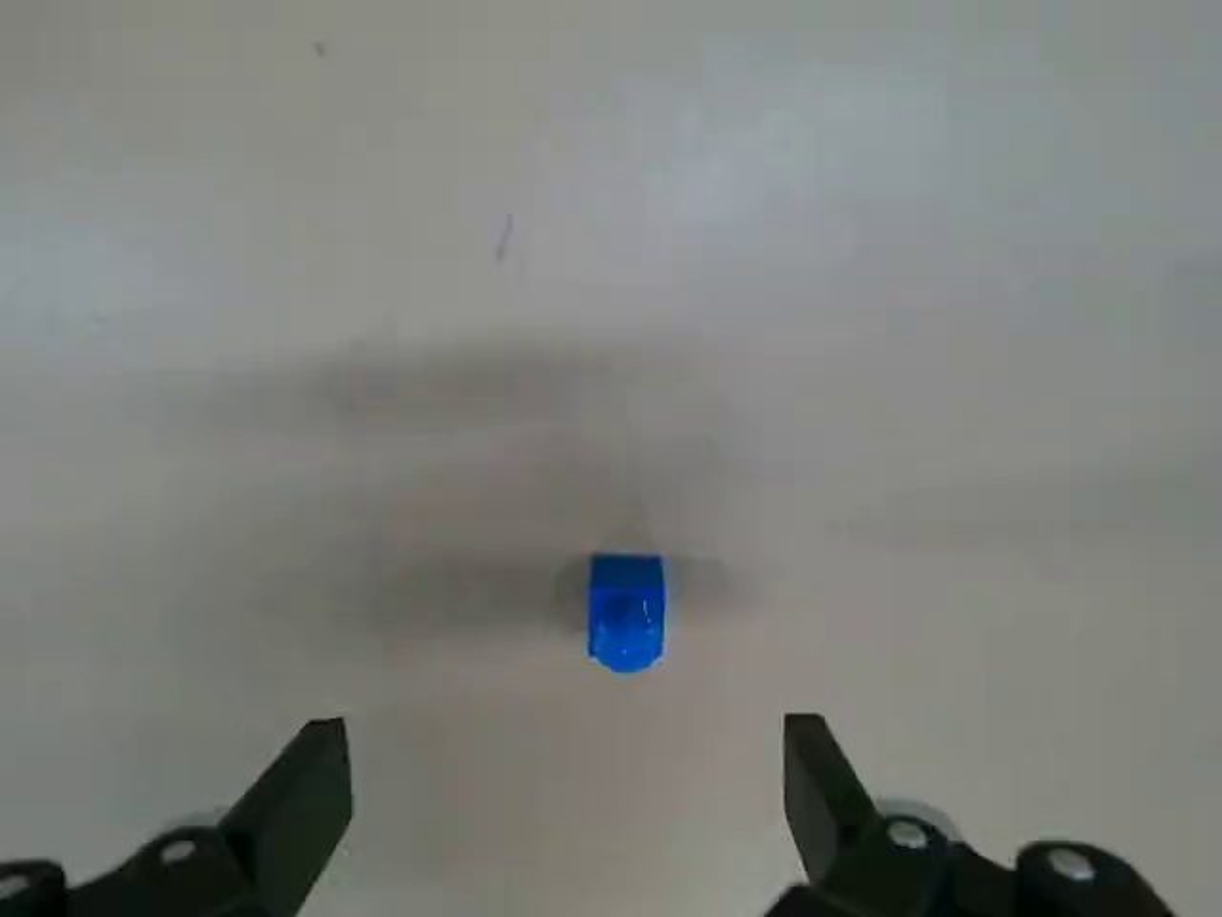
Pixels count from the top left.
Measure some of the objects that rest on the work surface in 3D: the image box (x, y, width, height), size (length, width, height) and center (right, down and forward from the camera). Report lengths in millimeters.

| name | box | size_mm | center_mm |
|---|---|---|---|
| blue plastic block | [588, 554, 78, 120] | [32, 30, 49] | [6, 60, 303] |

